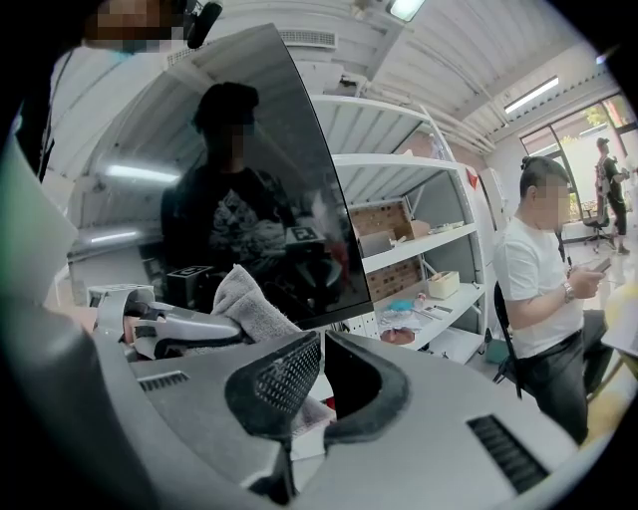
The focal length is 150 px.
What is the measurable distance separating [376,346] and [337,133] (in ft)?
3.985

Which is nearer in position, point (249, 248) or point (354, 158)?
point (249, 248)

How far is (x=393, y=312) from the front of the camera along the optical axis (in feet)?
2.608

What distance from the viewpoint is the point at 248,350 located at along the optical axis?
0.232 feet

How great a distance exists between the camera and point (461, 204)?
33.75 inches

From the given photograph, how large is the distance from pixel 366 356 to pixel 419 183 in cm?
141.8

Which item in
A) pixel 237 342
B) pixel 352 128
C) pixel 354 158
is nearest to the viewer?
pixel 237 342

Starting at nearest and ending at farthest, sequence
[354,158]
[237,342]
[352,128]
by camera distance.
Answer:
[237,342]
[354,158]
[352,128]

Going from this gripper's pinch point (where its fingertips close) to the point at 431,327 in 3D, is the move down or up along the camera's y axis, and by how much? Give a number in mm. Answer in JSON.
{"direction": "down", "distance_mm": 299}

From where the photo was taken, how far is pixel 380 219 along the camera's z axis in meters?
1.339

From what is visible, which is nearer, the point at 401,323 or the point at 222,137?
the point at 222,137

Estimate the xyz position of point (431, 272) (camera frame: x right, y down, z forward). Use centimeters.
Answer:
(102.3, 15.3, 125.4)

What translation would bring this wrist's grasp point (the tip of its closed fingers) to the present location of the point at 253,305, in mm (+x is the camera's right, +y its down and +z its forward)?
(-60, -6, 28)

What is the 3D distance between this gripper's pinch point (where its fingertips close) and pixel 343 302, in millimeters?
64

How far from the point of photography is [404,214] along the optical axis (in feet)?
4.566

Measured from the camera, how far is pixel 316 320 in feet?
0.531

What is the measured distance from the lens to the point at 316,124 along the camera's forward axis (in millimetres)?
150

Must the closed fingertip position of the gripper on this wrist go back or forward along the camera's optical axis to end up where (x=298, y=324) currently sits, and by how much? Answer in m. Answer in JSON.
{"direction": "forward", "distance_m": 0.054}

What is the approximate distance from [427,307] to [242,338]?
99.1cm

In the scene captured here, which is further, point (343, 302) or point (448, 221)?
point (448, 221)

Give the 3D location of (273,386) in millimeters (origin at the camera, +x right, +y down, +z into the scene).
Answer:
(-24, 64, 59)

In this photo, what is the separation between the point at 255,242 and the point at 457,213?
4.460ft

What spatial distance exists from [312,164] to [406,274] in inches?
58.63

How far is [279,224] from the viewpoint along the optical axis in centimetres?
15.5

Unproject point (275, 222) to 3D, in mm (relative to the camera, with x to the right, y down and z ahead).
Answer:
(-50, -36, 155)

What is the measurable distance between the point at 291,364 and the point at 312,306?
0.090 m

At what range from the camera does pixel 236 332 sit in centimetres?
13.1
